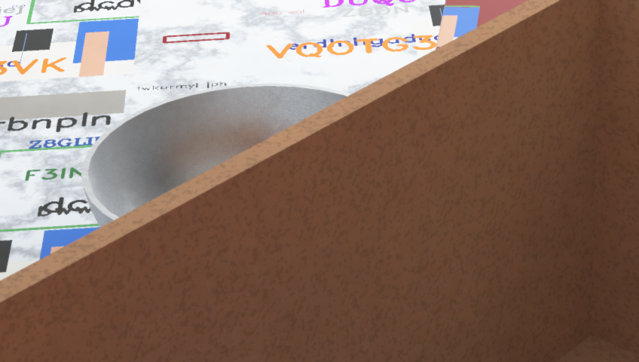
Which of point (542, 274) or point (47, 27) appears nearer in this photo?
point (542, 274)

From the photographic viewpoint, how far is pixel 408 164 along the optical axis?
2.300ft

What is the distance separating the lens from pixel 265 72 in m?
1.088

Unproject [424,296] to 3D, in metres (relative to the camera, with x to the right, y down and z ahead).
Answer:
(0.040, 0.044, 0.735)

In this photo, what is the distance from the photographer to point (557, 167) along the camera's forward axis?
2.547ft

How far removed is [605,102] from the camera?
780mm

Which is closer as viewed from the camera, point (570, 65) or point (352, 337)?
point (352, 337)

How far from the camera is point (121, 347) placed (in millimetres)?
617

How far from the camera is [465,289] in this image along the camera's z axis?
29.68 inches

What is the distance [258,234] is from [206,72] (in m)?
0.451

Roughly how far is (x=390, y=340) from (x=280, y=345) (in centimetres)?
6.3

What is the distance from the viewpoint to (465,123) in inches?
28.33

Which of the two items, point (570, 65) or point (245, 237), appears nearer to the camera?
point (245, 237)

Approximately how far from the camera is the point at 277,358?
0.679 meters

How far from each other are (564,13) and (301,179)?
148mm

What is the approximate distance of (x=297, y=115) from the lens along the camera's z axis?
939 mm

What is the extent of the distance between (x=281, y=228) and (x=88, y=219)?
0.311 m

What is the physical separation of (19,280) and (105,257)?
3.0 cm

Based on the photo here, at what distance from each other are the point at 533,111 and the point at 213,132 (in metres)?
0.232

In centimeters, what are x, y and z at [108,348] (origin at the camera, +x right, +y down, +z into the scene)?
(-6.7, 5.3, 61.3)

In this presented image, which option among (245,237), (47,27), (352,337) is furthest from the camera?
(47,27)

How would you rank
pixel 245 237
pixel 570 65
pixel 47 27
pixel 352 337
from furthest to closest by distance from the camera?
pixel 47 27
pixel 570 65
pixel 352 337
pixel 245 237

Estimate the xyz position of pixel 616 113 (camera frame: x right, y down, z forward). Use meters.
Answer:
(0.119, -0.027, 0.778)
